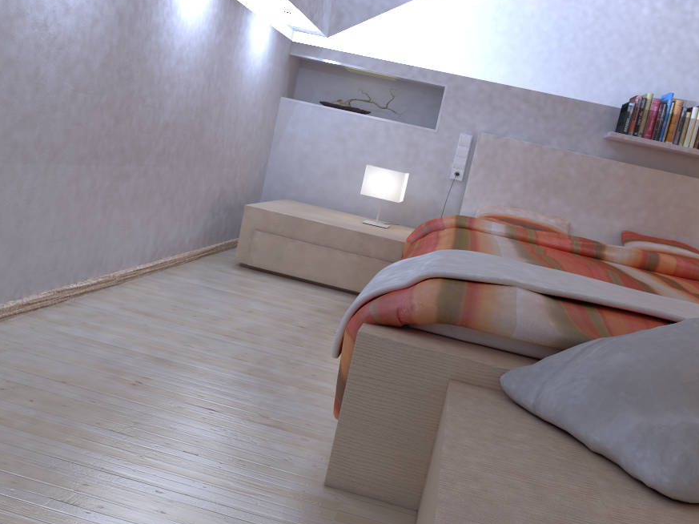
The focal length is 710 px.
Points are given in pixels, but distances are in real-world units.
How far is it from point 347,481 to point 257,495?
21 centimetres

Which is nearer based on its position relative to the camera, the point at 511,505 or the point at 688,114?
the point at 511,505

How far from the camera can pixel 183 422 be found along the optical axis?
175 cm

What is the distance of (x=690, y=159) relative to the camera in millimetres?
4183

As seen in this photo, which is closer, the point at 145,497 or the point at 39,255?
the point at 145,497

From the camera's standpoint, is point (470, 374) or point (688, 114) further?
point (688, 114)

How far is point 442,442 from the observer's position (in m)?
1.18

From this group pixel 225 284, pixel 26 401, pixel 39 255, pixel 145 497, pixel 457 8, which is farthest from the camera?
pixel 457 8

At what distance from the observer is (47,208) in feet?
7.57

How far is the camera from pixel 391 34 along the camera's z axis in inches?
173

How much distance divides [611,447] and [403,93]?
150 inches

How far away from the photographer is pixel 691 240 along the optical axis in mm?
4144

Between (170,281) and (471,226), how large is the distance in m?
1.40

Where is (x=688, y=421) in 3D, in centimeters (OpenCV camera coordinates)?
(57, 27, 119)

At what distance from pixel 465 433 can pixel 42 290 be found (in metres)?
1.71

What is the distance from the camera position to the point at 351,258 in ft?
11.9

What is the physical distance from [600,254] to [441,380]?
6.55 ft

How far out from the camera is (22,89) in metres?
2.04

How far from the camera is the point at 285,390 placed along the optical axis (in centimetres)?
211

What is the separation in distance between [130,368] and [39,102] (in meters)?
0.84

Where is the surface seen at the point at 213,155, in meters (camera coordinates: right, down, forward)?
(-0.69, -0.54, 3.63)

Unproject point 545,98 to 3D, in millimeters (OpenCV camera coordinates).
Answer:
(1198, -995, 4281)

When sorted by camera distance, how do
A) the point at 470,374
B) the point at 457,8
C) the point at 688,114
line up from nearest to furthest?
the point at 470,374, the point at 688,114, the point at 457,8
